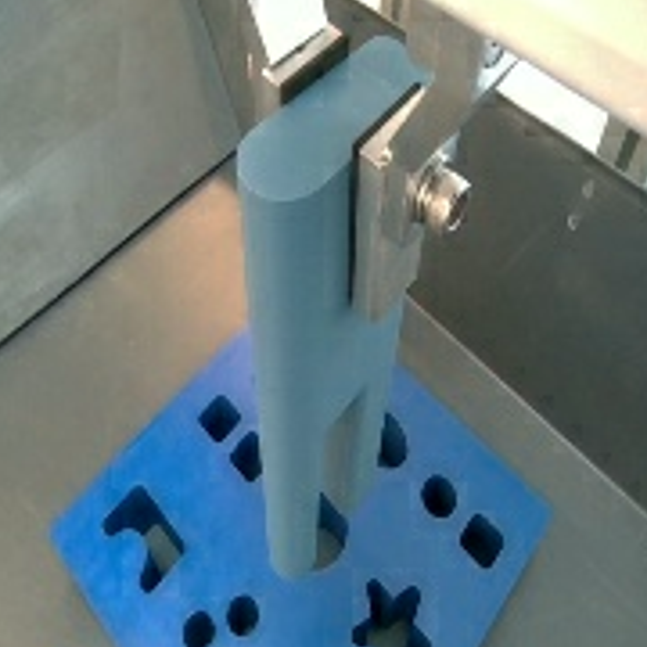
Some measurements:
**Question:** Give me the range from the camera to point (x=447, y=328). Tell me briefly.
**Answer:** The camera is separated from point (x=447, y=328) by 48.1 centimeters.

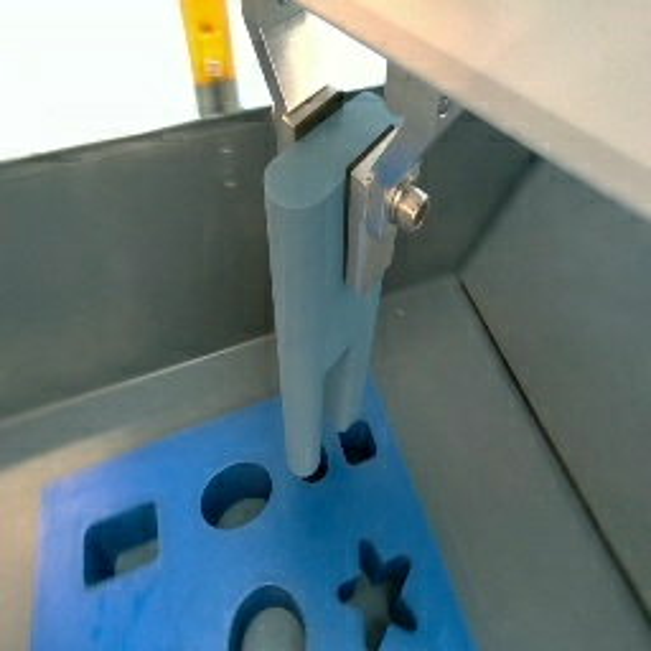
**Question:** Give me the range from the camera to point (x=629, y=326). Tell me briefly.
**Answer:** The camera is separated from point (x=629, y=326) by 29.5 centimeters.

